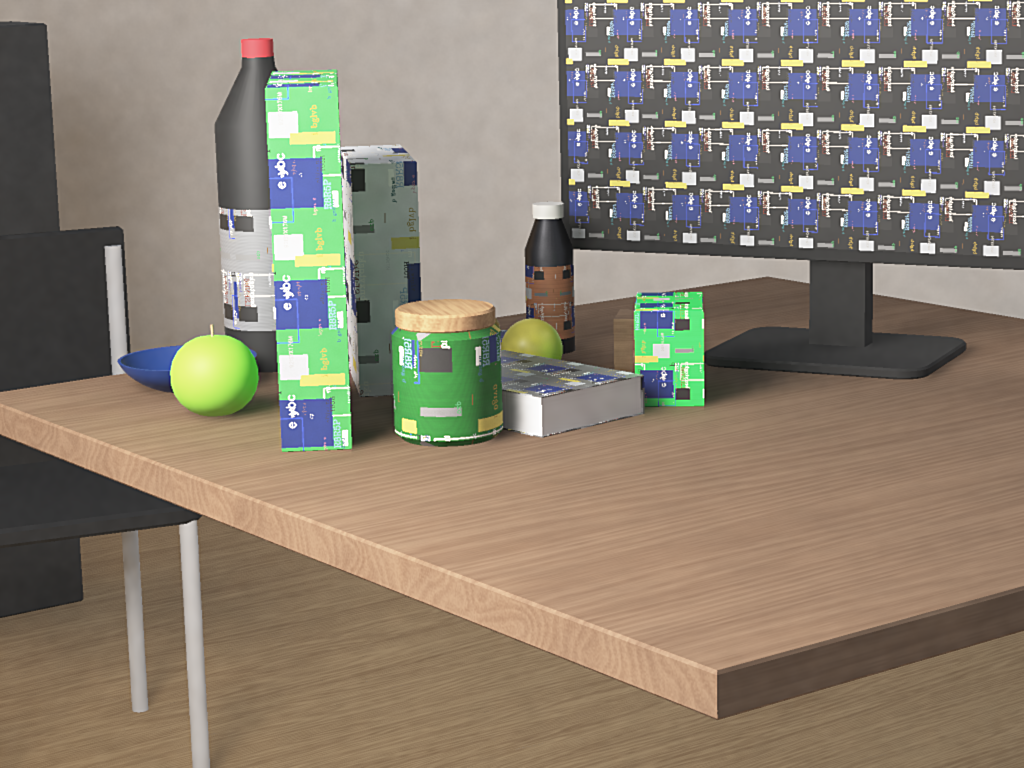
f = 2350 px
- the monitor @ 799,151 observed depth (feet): 7.2
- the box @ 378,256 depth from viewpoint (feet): 6.8
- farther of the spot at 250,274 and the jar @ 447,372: spot at 250,274
